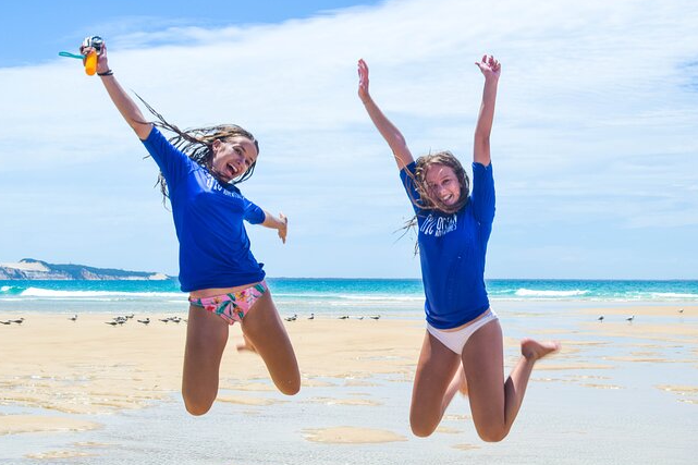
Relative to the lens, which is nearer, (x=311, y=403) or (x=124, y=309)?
(x=311, y=403)

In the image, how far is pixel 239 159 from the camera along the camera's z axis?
6751 millimetres

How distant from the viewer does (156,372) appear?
13.2 meters

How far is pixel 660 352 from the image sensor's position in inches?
650

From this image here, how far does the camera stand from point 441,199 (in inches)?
258

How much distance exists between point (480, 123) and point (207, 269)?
86.0 inches

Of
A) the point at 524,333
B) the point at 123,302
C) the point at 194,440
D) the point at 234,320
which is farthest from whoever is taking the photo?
the point at 123,302

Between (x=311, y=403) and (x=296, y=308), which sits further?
(x=296, y=308)

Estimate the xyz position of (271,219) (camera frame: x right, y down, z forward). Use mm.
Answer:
(-610, -103, 7165)

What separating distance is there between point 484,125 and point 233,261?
6.64ft

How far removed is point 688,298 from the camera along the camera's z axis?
195 feet

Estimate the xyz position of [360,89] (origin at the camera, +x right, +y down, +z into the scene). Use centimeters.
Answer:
(9, -108, 687)

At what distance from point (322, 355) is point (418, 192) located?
9.62 metres

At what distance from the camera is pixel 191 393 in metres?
6.32

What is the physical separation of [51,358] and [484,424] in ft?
34.3

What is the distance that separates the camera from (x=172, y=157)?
646 cm

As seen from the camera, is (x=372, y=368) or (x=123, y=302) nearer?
(x=372, y=368)

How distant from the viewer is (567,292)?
252 ft

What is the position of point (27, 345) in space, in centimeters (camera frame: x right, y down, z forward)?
(-618, 218, 1749)

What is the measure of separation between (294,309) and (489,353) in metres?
33.2

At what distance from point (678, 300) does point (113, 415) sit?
52431 mm

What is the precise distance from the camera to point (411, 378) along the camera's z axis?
12752 mm

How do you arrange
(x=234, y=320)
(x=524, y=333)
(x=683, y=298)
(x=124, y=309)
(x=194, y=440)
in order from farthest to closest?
(x=683, y=298) → (x=124, y=309) → (x=524, y=333) → (x=194, y=440) → (x=234, y=320)
